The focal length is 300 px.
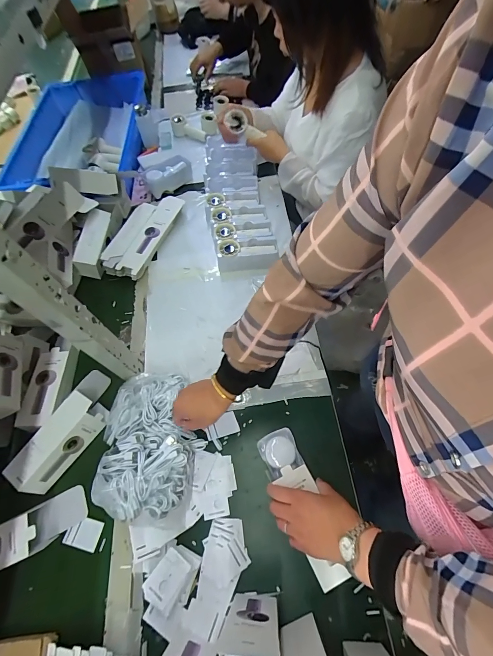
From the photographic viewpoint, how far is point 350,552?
0.366m

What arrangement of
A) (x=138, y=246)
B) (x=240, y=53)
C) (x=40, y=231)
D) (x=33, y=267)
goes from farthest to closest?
(x=240, y=53) → (x=138, y=246) → (x=40, y=231) → (x=33, y=267)

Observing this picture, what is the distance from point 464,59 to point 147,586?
27.40 inches

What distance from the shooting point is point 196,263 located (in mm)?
827

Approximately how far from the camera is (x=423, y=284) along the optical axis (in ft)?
0.646

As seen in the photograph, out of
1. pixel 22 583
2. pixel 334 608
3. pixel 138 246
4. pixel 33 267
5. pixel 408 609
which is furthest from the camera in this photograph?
pixel 138 246

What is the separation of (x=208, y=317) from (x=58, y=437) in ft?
1.330

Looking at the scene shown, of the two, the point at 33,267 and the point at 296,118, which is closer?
the point at 33,267

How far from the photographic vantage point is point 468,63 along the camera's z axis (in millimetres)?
150

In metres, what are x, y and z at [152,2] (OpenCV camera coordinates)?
(-0.473, -1.639, 1.514)

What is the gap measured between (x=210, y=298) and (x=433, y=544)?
63.4 cm

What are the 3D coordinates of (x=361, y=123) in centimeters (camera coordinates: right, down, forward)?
(26.0, -46.5, 68.2)

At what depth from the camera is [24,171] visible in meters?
1.162

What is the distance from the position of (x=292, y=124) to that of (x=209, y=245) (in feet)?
1.366

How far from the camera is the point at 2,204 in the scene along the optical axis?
28.61 inches

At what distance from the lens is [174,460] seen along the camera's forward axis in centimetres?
54.0

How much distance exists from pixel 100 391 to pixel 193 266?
390 mm

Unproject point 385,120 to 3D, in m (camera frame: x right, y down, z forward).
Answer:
(0.100, -0.149, 0.216)

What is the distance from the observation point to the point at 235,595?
49.2cm

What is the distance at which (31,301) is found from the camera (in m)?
0.399

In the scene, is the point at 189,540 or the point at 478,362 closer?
the point at 478,362

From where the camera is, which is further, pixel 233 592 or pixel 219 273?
pixel 219 273

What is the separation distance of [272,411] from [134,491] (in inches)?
11.53
